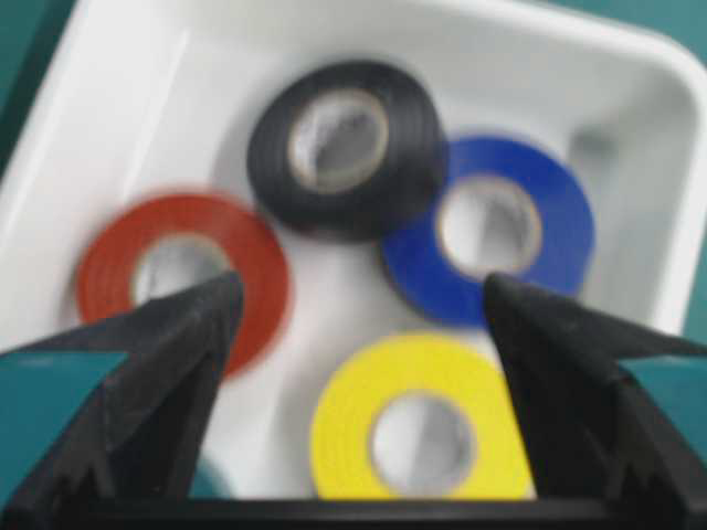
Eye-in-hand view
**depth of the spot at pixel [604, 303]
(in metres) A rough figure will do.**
0.25 metres.

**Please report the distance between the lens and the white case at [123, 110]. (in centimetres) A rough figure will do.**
26 centimetres.

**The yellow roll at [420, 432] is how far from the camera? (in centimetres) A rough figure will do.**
24 centimetres.

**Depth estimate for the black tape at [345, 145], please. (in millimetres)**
248 millimetres.

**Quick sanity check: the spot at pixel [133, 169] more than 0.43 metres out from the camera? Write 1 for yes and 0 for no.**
0

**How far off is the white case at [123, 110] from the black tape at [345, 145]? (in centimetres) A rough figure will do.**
8 centimetres.

